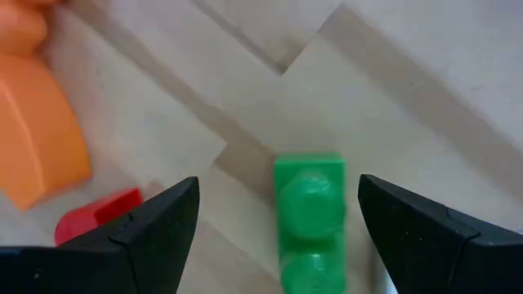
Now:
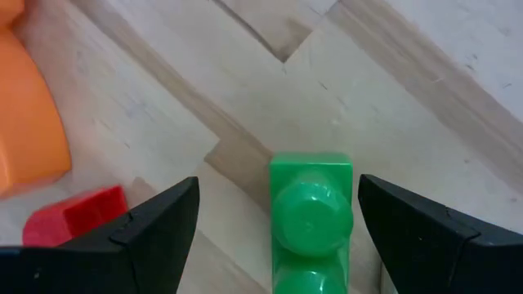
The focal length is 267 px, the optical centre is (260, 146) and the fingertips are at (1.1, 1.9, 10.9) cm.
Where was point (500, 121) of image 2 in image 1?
[472, 119]
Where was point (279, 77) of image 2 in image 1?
[277, 87]
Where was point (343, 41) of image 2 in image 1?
[333, 55]
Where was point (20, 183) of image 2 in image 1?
[52, 188]
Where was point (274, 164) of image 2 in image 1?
[278, 164]
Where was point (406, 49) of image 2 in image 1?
[388, 60]
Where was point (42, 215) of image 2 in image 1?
[71, 217]
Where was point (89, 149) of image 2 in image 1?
[108, 154]
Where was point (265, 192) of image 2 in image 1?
[269, 188]
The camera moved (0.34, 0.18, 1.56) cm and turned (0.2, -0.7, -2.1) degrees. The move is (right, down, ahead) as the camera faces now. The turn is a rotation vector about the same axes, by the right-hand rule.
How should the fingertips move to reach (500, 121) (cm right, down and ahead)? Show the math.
In image 1: (472, 119)
Lens distortion: small
Without the rotation = (472, 119) rotated by (-0.2, 0.7, 2.1) degrees = (478, 128)
Parallax in x = 478 - 500 = -22 px
Pixels from centre = 478 - 260 = 218 px
Depth = (focal length × move right - pixels from centre × move ahead) / parallax = (267 × 0.34 - 218 × 1.56) / (-22) = (90.78 - 340.08) / (-22) = -249.3 / (-22) = 11.3 cm
Right of the camera = (x - centre x) × depth / focal length = (500 - 260) × 11.3 / 267 = 10.2 cm
Down from the camera = (y - centre y) × depth / focal length = (121 - 146) × 11.3 / 267 = -1.1 cm
From the fingertips = (right, down, depth) - fingertips = (10.2, -1.1, 11.3) - (1.1, 1.9, 10.9) = (9.1, -3.0, 0.4) cm
Would the fingertips close on that exact spot? no
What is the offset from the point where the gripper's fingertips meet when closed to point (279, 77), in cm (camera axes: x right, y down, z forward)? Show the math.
In image 1: (277, 87)
Lens distortion: small
Without the rotation = (277, 87) rotated by (-0.2, 0.7, 2.1) degrees = (282, 89)
Parallax in y = 89 - 77 = 12 px
Pixels from centre = 89 - 146 = -57 px
Depth = (focal length × move down - pixels from centre × move ahead) / parallax = (267 × 0.18 - (-57) × 1.56) / 12 = (48.06 - (-88.92)) / 12 = 136.98 / 12 = 11.4 cm
Right of the camera = (x - centre x) × depth / focal length = (279 - 260) × 11.4 / 267 = 0.8 cm
Down from the camera = (y - centre y) × depth / focal length = (77 - 146) × 11.4 / 267 = -2.9 cm
From the fingertips = (right, down, depth) - fingertips = (0.8, -2.9, 11.4) - (1.1, 1.9, 10.9) = (-0.3, -4.8, 0.5) cm
Would the fingertips close on that exact spot? no
